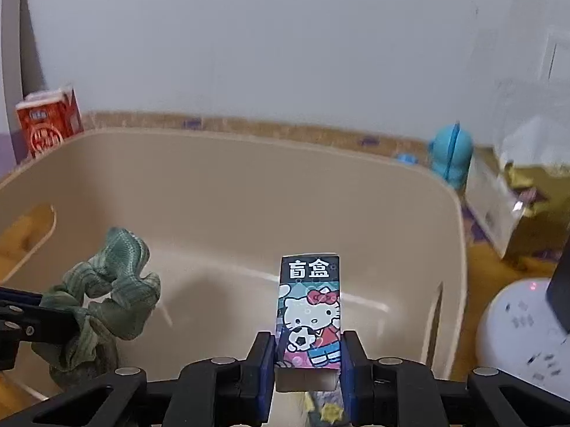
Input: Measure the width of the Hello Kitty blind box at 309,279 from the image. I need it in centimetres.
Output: The Hello Kitty blind box at 309,279 measures 2.1 cm across.
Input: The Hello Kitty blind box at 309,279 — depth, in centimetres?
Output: Measured from the camera, the Hello Kitty blind box at 309,279 is 15.3 cm away.
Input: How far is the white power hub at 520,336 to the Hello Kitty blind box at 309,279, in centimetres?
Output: The distance of the white power hub at 520,336 from the Hello Kitty blind box at 309,279 is about 18.3 cm.
